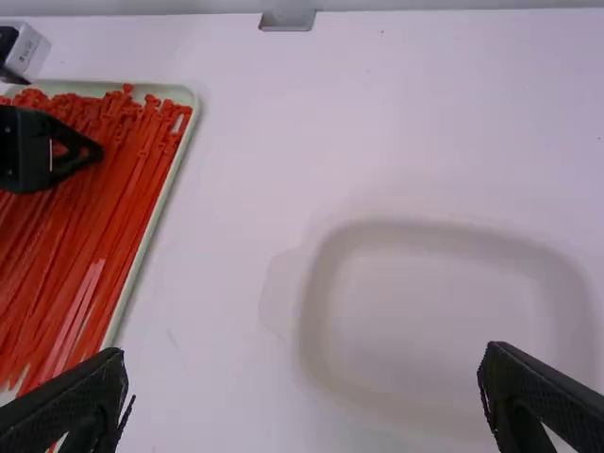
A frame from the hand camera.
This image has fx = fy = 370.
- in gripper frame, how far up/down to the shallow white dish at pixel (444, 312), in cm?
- down 10.1cm
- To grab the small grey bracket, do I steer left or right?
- left
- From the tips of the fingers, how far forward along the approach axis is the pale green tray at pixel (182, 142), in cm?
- 29.9cm
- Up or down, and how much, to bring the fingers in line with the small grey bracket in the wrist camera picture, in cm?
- up 10.7cm
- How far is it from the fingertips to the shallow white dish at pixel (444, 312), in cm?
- 20.7cm
